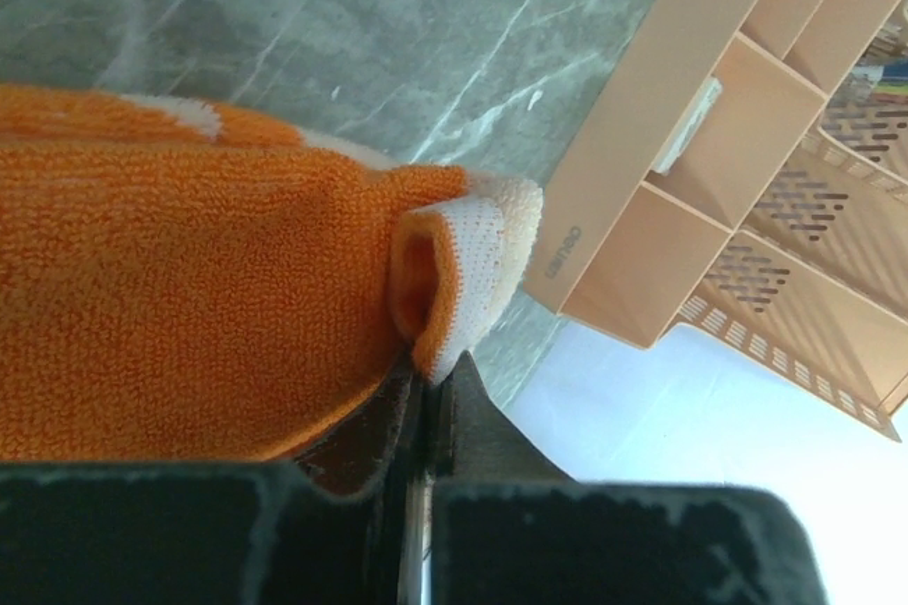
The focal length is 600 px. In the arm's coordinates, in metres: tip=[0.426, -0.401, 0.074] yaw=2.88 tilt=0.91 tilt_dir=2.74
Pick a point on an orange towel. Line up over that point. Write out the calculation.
Orange towel: at (169, 271)
Going straight down, the gripper lands at: (274, 231)
Offset right in the picture ≈ -0.034 m
Offset up in the picture ≈ 0.047 m (measured parallel to the ground, though from here the point appears below the landing spot)
Picture right, in the arm's axes = (cos(yaw), sin(yaw)) = (cos(2.88), sin(2.88)) = (-0.966, 0.259)
Picture up, in the arm's axes = (-sin(yaw), cos(yaw)) = (-0.259, -0.966)
Move = offset right · picture right + offset up · picture up = -0.034 · (-0.966, 0.259) + 0.047 · (-0.259, -0.966) = (0.021, -0.054) m
New position = tip + move = (0.426, -0.401) + (0.021, -0.054) = (0.447, -0.455) m
Distance to move = √(0.021² + (-0.054)²) = 0.058 m
Lined up to begin with (within 0.02 m)? 0.058 ≥ 0.02, so no
